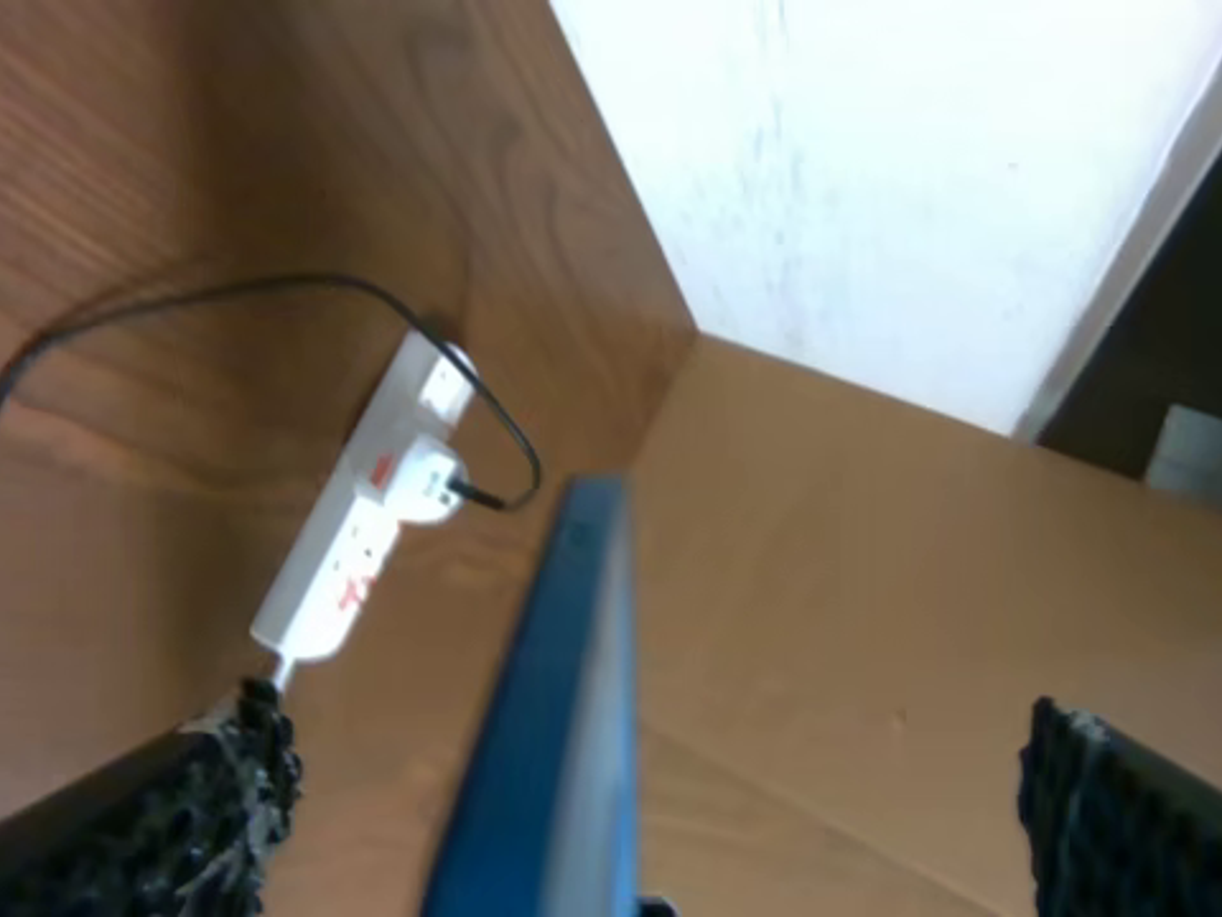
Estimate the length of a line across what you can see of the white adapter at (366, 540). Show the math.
Actual size ≈ 19.6 cm
Edge pixels: (302, 661), (457, 371)
Apparent size = √((457 - 302)² + (661 - 371)²) = 329 px
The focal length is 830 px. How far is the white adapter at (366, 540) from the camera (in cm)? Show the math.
Distance from the camera = focal length · actual size / apparent size = 830 · 19.6 / 329 = 49.4 cm
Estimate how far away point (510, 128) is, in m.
0.514
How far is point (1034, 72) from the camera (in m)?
0.382
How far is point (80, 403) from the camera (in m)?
0.334
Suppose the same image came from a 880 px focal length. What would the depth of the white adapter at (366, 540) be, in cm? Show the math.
Distance from the camera = focal length · actual size / apparent size = 880 · 19.6 / 329 = 52.4 cm
